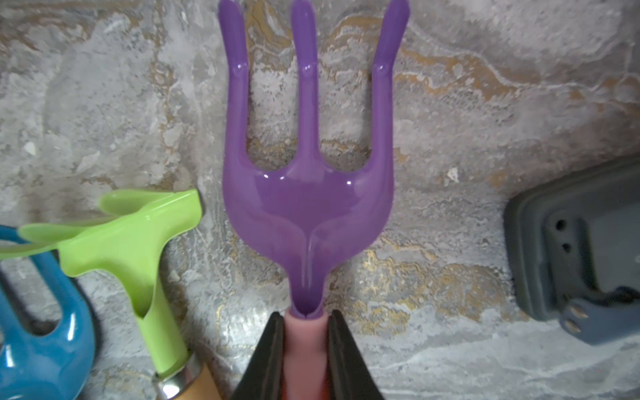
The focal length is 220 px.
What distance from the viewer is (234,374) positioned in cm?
12.0

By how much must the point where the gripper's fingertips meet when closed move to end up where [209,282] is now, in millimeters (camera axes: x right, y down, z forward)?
(-51, -10, 20)

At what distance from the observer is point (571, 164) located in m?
0.108

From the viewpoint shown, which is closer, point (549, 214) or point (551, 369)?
point (549, 214)

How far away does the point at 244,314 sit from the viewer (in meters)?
0.116

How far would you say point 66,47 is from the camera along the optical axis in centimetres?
10.2

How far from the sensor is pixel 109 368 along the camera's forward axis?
120mm

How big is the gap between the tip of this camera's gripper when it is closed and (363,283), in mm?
35

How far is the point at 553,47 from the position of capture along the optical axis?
0.103 m

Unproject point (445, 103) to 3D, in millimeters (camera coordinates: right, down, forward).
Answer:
(66, -41, 105)

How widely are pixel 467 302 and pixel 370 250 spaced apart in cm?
5.7

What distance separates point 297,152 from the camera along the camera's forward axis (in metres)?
0.105

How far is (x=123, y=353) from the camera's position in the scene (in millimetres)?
119

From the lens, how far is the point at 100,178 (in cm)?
10.9

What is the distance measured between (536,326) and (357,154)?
0.125 meters

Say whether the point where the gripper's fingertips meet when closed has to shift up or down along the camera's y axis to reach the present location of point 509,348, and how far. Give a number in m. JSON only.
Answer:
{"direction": "down", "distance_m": 0.023}

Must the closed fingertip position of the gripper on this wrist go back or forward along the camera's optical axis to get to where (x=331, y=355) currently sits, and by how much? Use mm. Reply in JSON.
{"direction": "back", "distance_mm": 22}

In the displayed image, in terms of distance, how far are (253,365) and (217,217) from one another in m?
0.065

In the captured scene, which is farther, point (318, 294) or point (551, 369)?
point (551, 369)

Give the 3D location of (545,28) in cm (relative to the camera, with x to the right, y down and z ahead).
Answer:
(10.9, -7.2, 10.2)

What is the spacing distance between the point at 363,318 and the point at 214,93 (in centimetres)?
12.7

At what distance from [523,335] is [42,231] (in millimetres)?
240

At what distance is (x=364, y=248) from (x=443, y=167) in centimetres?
5.4

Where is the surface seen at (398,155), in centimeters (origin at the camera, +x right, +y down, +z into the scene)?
(4.4, -1.9, 10.8)
